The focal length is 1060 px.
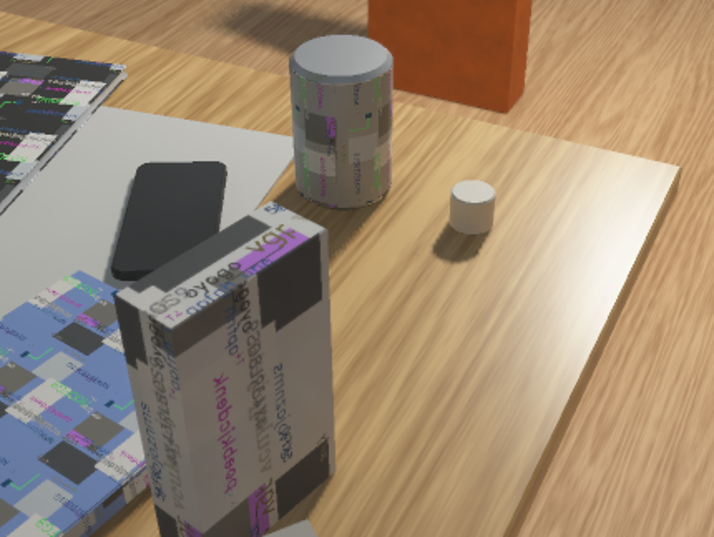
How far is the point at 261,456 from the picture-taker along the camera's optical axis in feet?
1.71

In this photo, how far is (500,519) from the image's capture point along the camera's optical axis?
55.9 centimetres

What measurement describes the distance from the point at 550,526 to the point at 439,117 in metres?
0.71

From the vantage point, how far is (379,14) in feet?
7.61

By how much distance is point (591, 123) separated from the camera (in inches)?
89.66

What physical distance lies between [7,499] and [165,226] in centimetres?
26.1

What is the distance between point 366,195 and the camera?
2.587 feet

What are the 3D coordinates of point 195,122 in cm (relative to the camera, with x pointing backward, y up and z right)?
(-90.0, 12.3, -13.6)

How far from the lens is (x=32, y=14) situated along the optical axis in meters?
2.75

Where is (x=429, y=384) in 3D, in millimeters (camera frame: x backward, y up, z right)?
(-643, -71, 44)

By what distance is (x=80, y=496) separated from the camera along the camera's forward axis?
1.812 ft

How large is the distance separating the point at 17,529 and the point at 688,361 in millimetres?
1328

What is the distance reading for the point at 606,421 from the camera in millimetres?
1564
